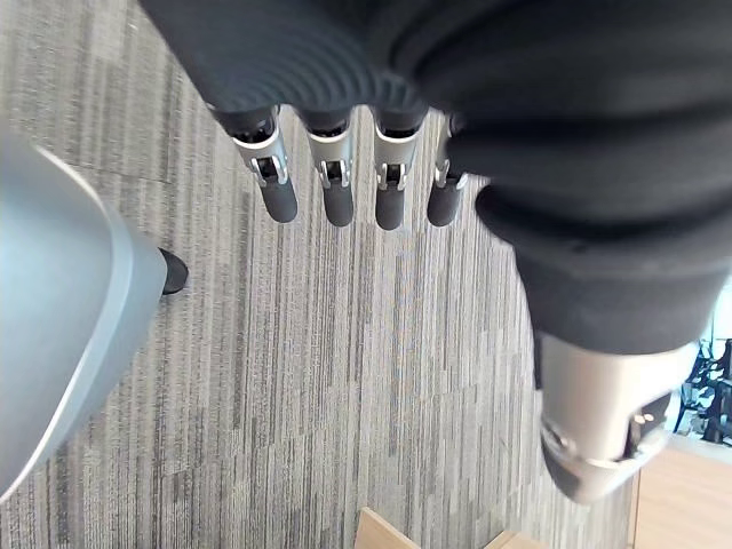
Given the surface at (x=328, y=162) and the surface at (x=517, y=443), the farther one from the lens is the surface at (x=517, y=443).
Given the surface at (x=327, y=127) and the surface at (x=225, y=222), the farther one from the lens is the surface at (x=225, y=222).
Given the surface at (x=243, y=180) and the surface at (x=5, y=215), the farther one from the lens is the surface at (x=243, y=180).
